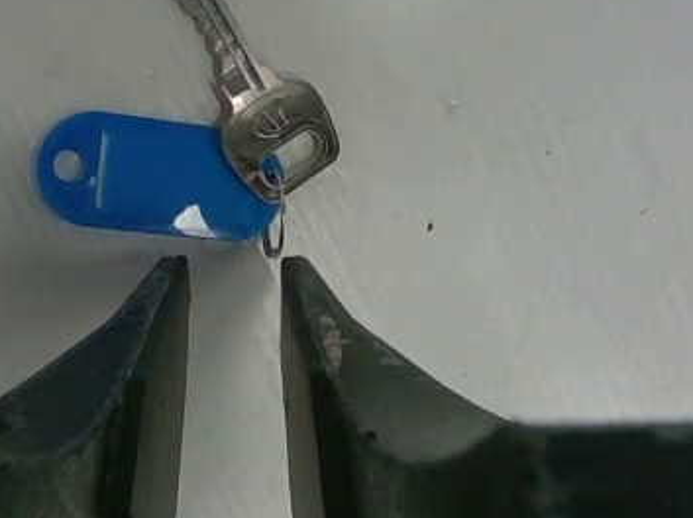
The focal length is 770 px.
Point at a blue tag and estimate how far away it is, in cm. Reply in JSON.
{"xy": [110, 171], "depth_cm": 14.3}
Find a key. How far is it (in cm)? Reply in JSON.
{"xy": [273, 112], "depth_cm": 15.4}
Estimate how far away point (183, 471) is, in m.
0.15
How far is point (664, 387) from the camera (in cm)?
18.7
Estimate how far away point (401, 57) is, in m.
0.16
